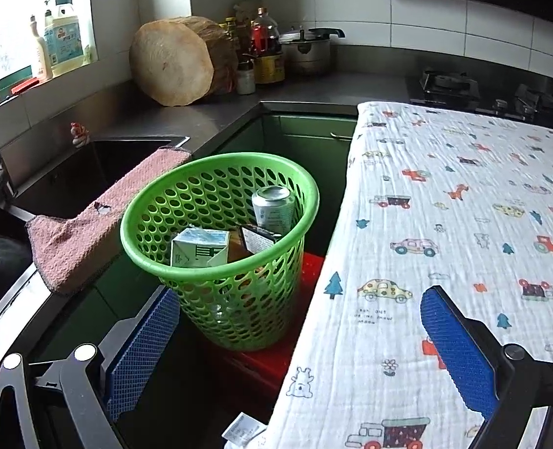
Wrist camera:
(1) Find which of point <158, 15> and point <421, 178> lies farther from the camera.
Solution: Point <158, 15>
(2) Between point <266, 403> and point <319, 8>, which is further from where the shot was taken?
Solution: Point <319, 8>
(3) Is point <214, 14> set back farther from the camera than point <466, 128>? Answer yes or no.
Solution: Yes
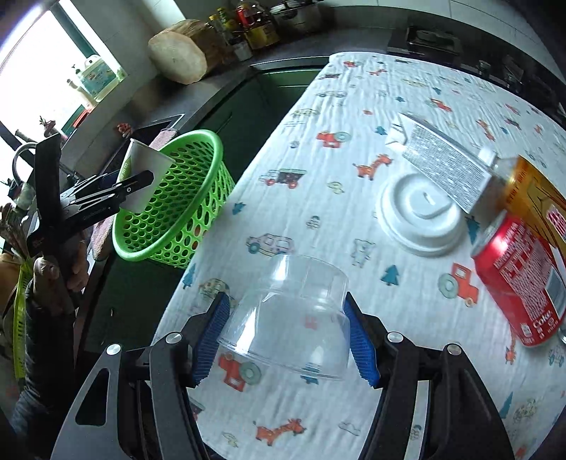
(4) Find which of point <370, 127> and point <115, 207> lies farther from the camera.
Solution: Point <370, 127>
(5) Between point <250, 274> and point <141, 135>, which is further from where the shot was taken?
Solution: Point <141, 135>
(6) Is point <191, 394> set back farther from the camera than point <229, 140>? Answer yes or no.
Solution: No
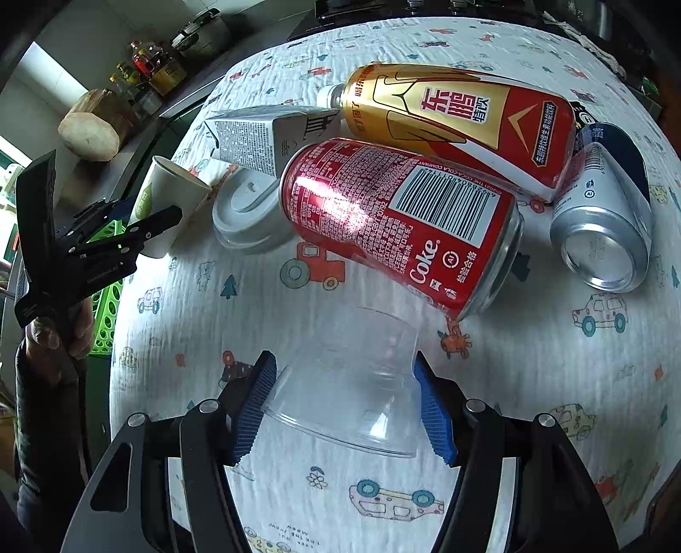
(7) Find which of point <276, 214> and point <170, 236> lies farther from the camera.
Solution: Point <170, 236>
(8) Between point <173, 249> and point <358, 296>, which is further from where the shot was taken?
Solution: Point <173, 249>
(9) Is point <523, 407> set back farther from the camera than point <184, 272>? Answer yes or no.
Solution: No
